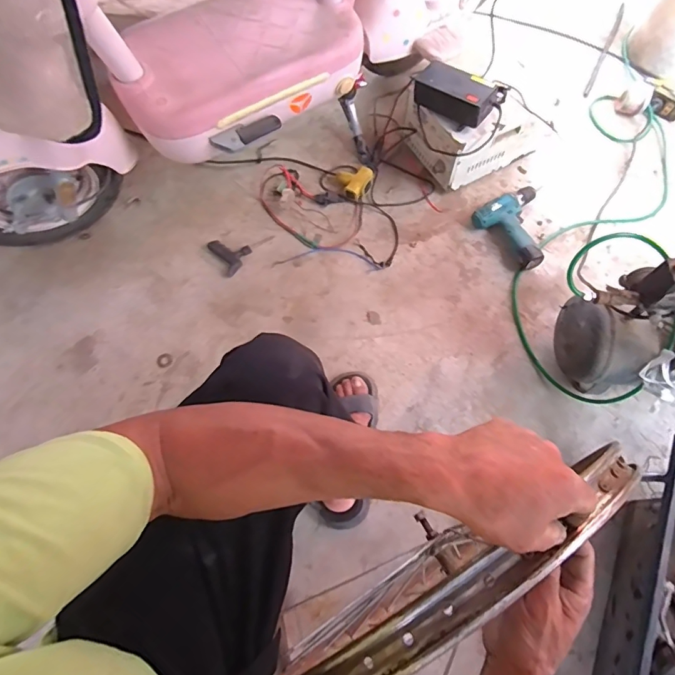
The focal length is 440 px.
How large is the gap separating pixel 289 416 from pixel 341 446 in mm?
56

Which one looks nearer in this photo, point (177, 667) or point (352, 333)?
point (177, 667)

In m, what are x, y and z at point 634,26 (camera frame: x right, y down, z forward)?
(1.076, -1.131, 1.463)

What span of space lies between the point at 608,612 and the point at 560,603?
0.534m

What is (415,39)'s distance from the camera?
107.7 cm

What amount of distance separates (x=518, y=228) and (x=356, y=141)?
47.4 cm

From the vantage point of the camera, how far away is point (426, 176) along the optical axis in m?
1.160

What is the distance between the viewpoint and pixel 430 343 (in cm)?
95.7

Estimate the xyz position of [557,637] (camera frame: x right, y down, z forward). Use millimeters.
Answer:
(179, 243, 355)

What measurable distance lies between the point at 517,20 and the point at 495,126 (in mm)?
820

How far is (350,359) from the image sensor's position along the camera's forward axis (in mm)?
958

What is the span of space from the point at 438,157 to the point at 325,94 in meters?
0.306

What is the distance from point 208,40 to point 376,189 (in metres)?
0.482

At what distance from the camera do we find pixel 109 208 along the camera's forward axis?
1.100 m

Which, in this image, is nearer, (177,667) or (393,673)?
(393,673)

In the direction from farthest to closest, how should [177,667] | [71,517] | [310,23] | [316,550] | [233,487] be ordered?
[310,23]
[316,550]
[177,667]
[233,487]
[71,517]

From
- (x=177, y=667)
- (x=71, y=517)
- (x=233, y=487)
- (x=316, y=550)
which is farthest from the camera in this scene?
(x=316, y=550)

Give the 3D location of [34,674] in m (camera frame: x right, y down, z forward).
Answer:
(-0.153, 0.171, 0.248)

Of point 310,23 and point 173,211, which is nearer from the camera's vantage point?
point 310,23

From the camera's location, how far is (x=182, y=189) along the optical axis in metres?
1.134

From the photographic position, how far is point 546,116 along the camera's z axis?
1024 mm

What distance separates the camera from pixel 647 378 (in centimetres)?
74.3

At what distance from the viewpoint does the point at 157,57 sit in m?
0.894
